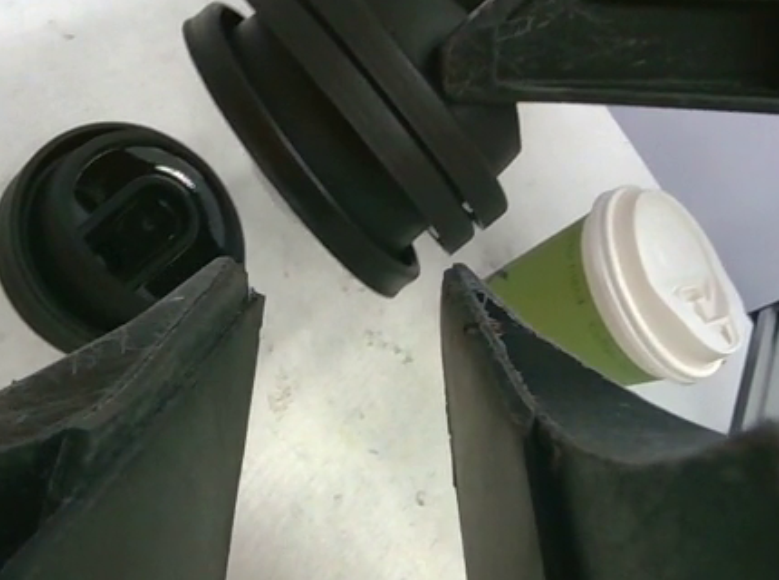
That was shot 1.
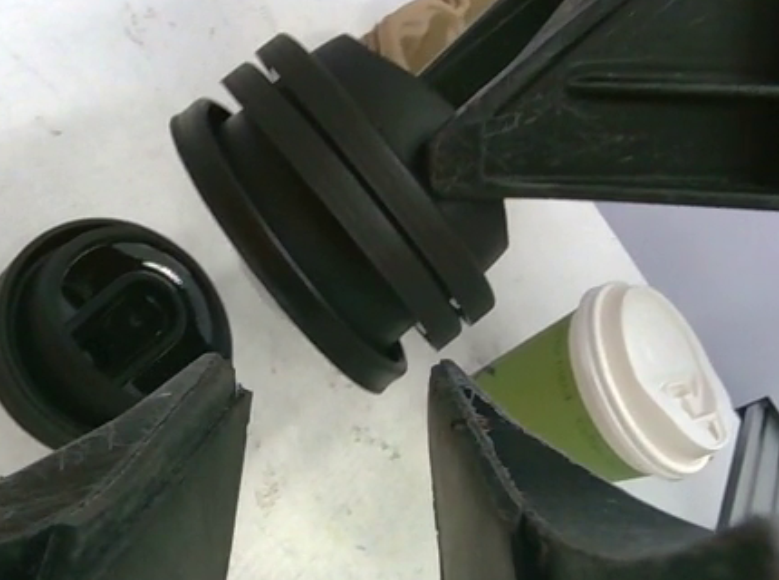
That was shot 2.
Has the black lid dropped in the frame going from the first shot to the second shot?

yes

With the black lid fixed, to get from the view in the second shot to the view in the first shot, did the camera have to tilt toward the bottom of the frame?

yes

